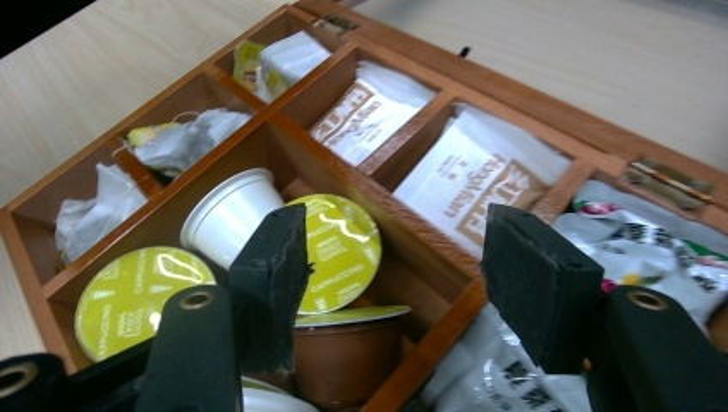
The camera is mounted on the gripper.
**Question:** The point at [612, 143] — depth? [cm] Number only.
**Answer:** 14.1

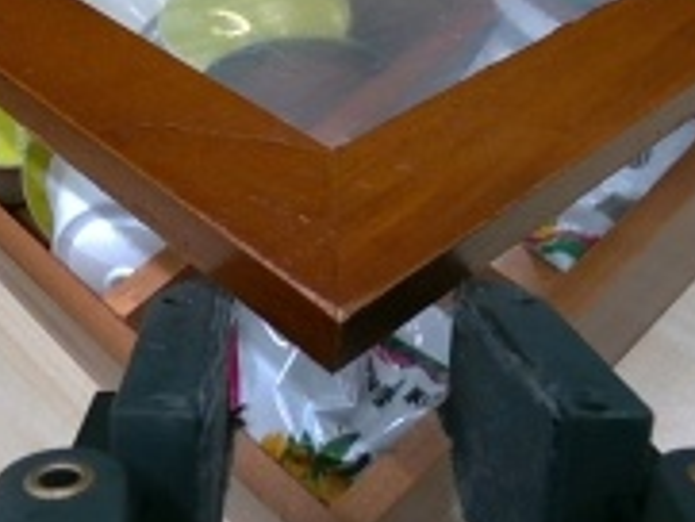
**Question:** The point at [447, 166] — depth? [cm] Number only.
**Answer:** 9.8

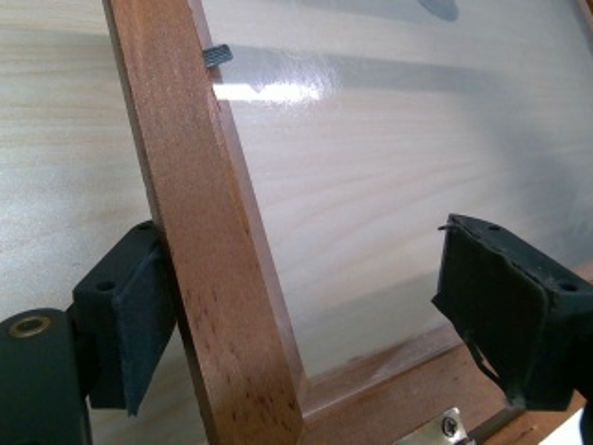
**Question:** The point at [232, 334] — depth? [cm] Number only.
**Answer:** 7.5

